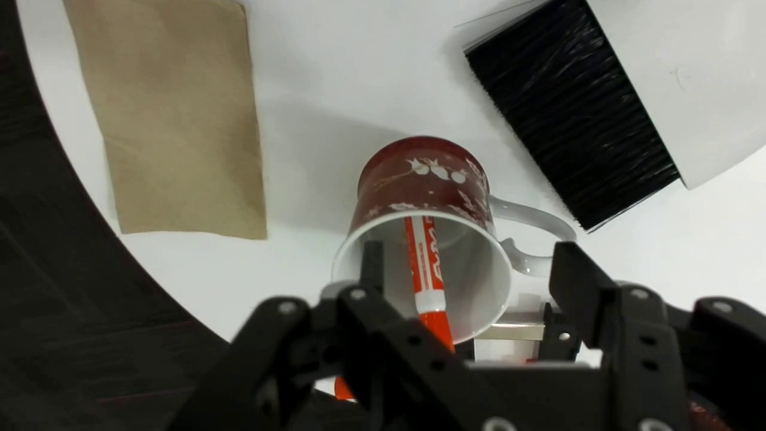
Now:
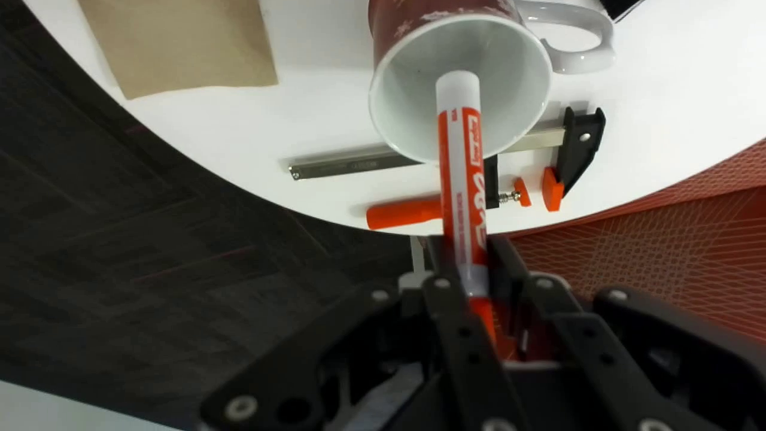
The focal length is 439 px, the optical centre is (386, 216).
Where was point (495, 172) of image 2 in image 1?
[472, 356]
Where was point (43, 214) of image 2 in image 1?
[35, 314]
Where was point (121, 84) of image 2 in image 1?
[121, 219]
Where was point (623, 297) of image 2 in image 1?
on the gripper
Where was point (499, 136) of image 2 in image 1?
[464, 328]
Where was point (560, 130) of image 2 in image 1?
[540, 325]
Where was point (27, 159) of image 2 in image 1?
[41, 259]
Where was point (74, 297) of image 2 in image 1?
[32, 409]
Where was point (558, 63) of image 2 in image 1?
[521, 263]
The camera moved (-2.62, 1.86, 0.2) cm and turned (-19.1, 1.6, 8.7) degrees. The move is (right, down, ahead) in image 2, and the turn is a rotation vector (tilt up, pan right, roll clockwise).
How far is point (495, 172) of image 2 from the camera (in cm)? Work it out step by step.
Same point in image 1: (472, 356)
Lens distortion: small
Without the rotation = (472, 356) rotated by (19.1, -1.6, -8.7) degrees = (464, 193)
Disparity in x = 464 - 495 = -31 px
Pixels from centre = 464 - 386 = 78 px
Depth = (focal length * move right - pixels from centre * move ahead) / disparity = (439 * (-2.62) - 78 * 0.2) / (-31) = (-1150.18 - 15.6) / (-31) = -1165.78 / (-31) = 37.6 cm
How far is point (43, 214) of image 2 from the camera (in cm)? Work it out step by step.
Same point in image 1: (35, 314)
Lens distortion: small
Without the rotation = (35, 314) rotated by (19.1, -1.6, -8.7) degrees = (36, 219)
Disparity in x = 36 - 43 = -7 px, too small to triangulate
Depth: about 154.9 cm
